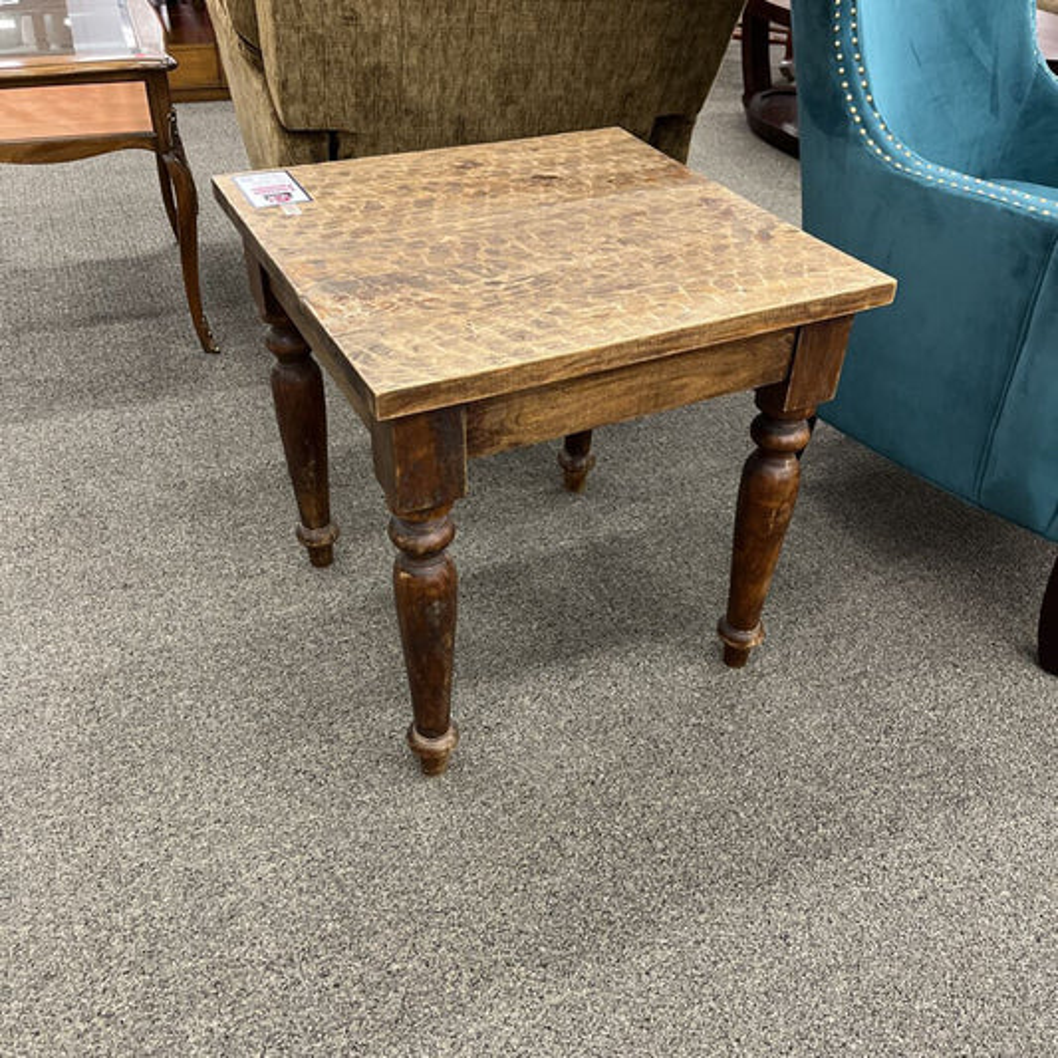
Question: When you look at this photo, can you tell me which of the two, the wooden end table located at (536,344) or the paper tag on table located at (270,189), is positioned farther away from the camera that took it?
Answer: paper tag on table

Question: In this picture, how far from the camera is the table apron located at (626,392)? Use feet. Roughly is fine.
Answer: 6

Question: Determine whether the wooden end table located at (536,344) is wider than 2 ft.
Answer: Yes

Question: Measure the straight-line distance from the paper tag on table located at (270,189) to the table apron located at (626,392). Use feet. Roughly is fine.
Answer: 2

